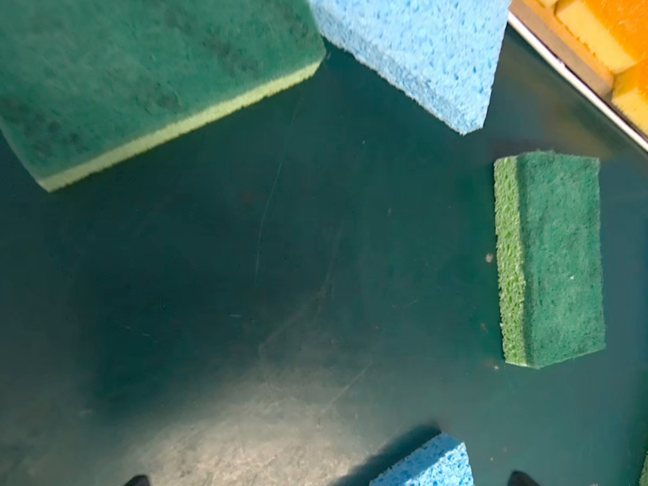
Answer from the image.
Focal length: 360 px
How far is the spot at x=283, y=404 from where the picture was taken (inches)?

Estimated at 6 inches.

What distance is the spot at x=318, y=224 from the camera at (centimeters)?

Close to 17 centimeters.

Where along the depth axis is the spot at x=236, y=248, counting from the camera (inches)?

Around 6 inches.

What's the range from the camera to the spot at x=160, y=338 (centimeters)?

Somewhere near 14 centimeters.

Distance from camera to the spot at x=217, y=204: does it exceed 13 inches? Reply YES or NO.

NO.

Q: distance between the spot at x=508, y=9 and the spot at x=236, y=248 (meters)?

It's about 0.20 meters.

